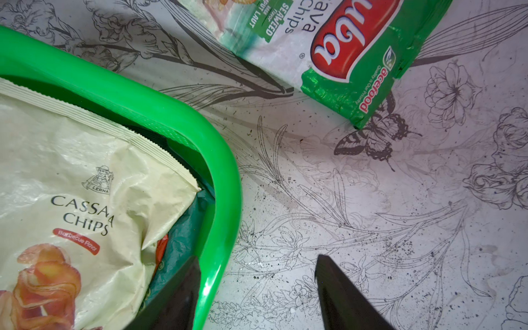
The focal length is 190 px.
[request] Judging by the camera image, is 'the gripper is not to the right of the red logo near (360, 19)' false or true?
[reply] true
[request] If the camera rolled a half turn around its lens axis, which side of the image would the orange-cream bag near (96, 191) be on, left or right?
[reply] right
[request] If I draw an arrow from the gripper to the red logo, does it point right or left?
[reply] right
